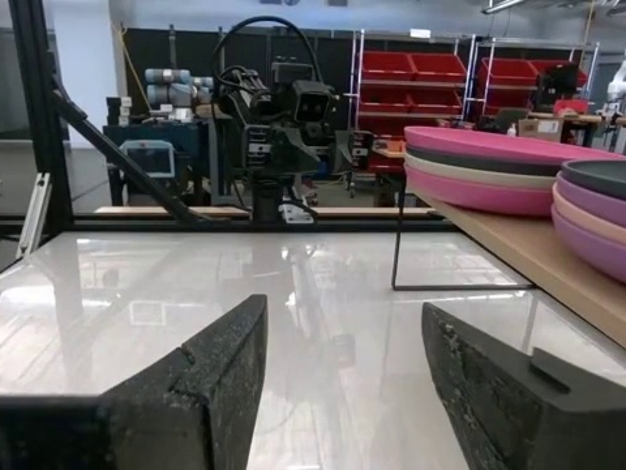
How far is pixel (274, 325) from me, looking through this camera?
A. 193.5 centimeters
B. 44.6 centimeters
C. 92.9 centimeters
B
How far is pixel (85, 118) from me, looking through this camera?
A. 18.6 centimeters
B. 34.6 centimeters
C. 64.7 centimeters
C
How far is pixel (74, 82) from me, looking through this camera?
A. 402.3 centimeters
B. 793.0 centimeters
A
